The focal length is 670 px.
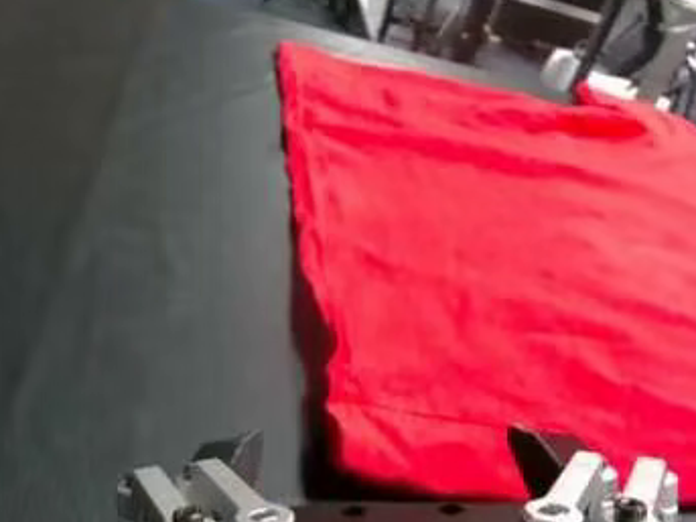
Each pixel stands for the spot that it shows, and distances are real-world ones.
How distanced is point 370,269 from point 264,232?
0.059 metres

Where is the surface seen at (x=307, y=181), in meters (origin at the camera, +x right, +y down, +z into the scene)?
(-0.024, -0.046, 0.394)

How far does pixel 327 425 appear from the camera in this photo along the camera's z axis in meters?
0.258

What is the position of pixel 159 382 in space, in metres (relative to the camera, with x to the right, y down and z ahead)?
(-0.072, 0.046, 0.254)

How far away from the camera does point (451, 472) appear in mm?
250

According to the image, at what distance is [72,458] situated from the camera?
0.718ft

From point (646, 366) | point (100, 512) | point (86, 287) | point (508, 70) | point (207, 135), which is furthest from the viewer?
point (508, 70)

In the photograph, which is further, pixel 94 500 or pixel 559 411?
pixel 559 411

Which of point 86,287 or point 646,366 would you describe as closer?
point 86,287

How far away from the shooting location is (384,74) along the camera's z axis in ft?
1.808

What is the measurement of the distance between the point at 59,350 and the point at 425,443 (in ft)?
0.468

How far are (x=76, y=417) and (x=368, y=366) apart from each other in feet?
0.381

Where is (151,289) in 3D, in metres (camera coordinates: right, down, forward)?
(-0.086, 0.013, 0.293)

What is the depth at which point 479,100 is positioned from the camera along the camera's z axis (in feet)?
1.832

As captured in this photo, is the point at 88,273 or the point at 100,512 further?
the point at 88,273

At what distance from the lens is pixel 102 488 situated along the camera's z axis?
21.3 centimetres

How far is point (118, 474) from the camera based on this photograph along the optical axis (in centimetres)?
21.9

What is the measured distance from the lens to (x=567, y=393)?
0.303m

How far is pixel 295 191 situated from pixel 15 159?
14.5 cm

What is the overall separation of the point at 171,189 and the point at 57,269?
87mm

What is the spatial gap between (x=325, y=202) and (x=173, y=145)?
3.81 inches

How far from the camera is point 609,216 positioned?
46.4 centimetres

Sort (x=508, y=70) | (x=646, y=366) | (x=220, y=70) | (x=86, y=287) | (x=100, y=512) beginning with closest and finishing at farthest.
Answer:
(x=100, y=512) < (x=86, y=287) < (x=646, y=366) < (x=220, y=70) < (x=508, y=70)
